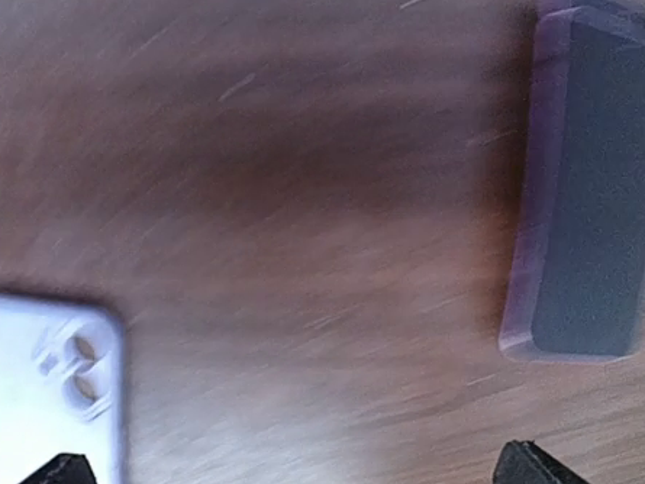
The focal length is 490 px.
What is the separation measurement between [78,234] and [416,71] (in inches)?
6.28

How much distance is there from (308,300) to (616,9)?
20.3 cm

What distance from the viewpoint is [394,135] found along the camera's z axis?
0.20 m

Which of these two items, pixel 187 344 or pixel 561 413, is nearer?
pixel 187 344

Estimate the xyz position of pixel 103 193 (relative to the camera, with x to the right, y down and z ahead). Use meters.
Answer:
(-0.090, -0.020, 0.188)

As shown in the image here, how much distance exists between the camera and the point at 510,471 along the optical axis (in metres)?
0.10

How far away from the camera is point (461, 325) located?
0.21m

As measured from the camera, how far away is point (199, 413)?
0.20 m

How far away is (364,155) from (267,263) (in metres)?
0.06

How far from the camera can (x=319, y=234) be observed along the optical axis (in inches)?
7.83

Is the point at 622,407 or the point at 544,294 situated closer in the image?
the point at 544,294

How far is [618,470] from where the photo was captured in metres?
0.22

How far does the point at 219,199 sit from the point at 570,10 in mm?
178

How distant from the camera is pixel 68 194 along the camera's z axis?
7.33 inches

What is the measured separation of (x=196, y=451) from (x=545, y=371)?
0.538 ft

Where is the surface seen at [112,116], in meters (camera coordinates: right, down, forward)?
(-0.087, -0.052, 0.187)

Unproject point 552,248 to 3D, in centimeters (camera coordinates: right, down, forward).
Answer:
(9.8, 0.3, 19.4)

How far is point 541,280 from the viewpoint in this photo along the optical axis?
193mm

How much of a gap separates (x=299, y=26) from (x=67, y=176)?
0.385 ft

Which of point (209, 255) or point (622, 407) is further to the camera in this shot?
point (622, 407)

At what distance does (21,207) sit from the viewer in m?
0.18
